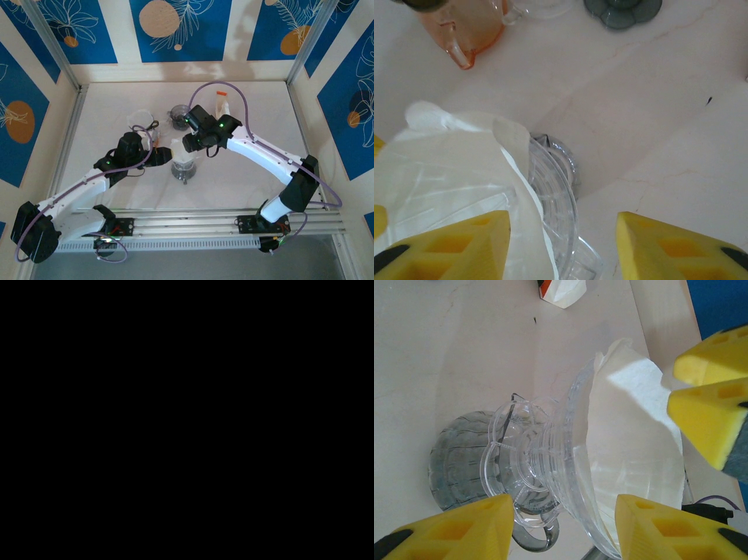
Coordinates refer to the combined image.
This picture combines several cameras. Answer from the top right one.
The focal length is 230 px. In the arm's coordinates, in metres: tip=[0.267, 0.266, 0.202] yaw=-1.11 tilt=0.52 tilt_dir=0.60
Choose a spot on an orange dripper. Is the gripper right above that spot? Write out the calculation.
Orange dripper: at (471, 26)
Spot straight below the gripper: (574, 174)
Offset right in the image ≈ -0.110 m
Offset up in the image ≈ 0.162 m
Image right, in the arm's axes = (cos(yaw), sin(yaw)) = (cos(-1.11), sin(-1.11)) = (0.445, -0.896)
Image up, in the arm's axes = (-sin(yaw), cos(yaw)) = (0.896, 0.445)
Move = offset right × image right + offset up × image up = -0.110 × (0.445, -0.896) + 0.162 × (0.896, 0.445) = (0.096, 0.171) m
Goal = tip + move = (0.267, 0.266) + (0.096, 0.171) = (0.363, 0.437) m
Length of the move = √(0.096² + 0.171²) = 0.196 m
Lined up (within 0.02 m)? 0.196 ≥ 0.02, so no
